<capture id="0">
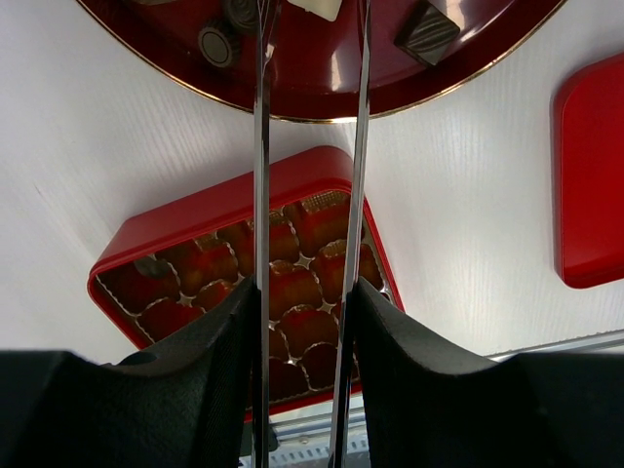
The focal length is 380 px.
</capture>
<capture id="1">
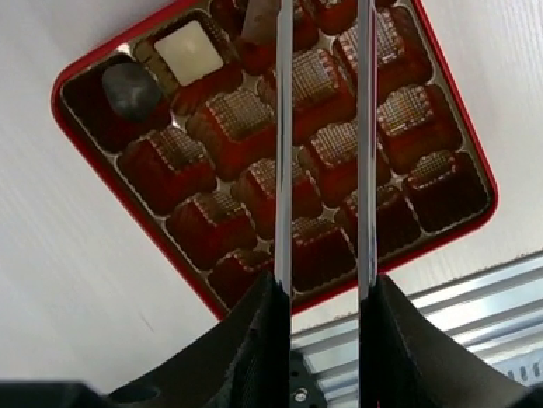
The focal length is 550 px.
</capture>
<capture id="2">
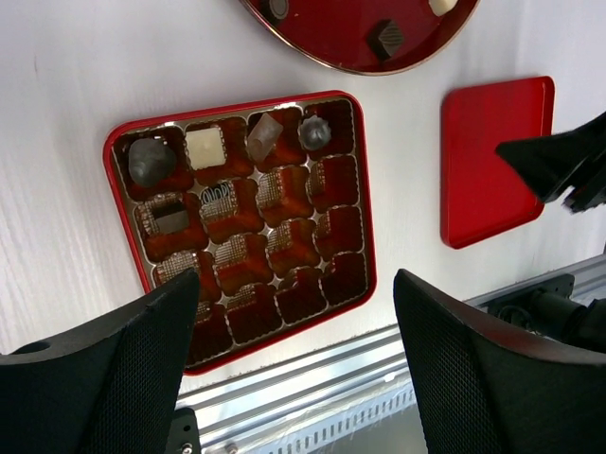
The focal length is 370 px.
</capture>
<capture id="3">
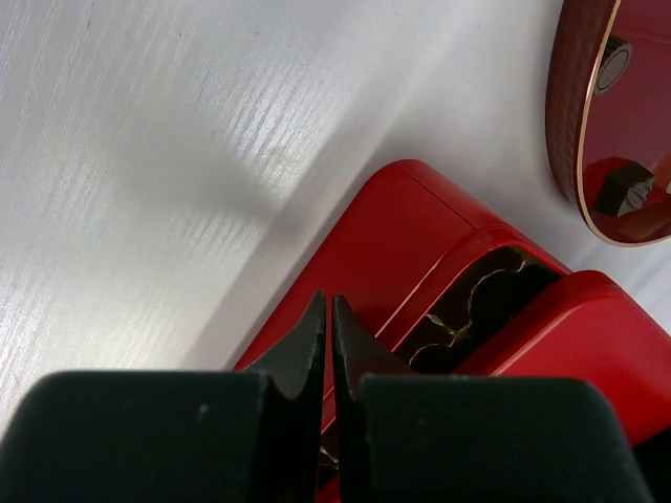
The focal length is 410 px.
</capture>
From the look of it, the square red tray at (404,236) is 5.5 inches from the camera.
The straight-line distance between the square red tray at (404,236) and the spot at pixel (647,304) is 16.8 inches.
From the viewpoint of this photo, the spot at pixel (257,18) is 4.6 inches away.
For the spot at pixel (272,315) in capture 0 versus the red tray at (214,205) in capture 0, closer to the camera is the red tray at (214,205) in capture 0.
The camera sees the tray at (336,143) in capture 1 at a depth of 12.4 inches.
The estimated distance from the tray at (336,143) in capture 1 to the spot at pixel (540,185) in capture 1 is 6.0 inches.
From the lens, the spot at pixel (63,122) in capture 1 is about 11.2 inches away.
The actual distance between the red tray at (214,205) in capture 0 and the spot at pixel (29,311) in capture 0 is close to 8.5 inches.
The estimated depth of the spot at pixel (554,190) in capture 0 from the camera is 11.0 inches.
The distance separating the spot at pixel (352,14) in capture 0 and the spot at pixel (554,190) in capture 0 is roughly 7.6 inches.
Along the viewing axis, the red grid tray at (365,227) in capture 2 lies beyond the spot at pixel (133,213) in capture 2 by 3.5 inches.
